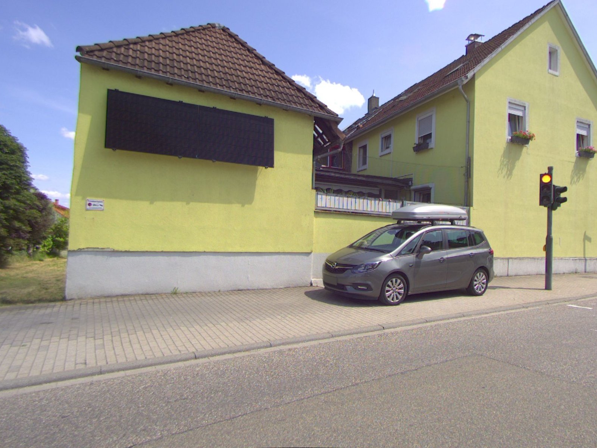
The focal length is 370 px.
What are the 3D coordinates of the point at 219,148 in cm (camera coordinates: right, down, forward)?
(-171, -156, 801)

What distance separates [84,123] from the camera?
7099mm

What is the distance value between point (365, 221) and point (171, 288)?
5.21 m

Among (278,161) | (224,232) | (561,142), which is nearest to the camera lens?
(224,232)

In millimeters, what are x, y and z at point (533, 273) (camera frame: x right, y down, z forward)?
(8008, 1621, 12374)

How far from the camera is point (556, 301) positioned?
8.29m

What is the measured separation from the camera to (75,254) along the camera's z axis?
277 inches

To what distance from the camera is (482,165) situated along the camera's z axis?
1195cm

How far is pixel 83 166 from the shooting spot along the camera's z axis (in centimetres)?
709

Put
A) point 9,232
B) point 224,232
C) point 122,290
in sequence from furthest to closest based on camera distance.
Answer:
point 9,232
point 224,232
point 122,290

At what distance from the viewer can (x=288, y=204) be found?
351 inches

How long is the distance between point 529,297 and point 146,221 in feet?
28.3

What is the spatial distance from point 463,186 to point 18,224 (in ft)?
117

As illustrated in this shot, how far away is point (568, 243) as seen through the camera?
45.8 ft

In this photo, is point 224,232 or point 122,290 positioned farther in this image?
point 224,232

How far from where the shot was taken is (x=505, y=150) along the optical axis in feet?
40.6

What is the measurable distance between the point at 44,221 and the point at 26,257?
392 centimetres

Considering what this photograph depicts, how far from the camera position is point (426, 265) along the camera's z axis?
788 cm

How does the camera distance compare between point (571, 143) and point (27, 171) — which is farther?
point (27, 171)

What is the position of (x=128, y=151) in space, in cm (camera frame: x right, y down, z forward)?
(-340, -140, 743)

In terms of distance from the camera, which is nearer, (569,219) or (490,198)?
(490,198)

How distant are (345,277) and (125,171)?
192 inches

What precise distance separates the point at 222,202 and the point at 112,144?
7.86ft
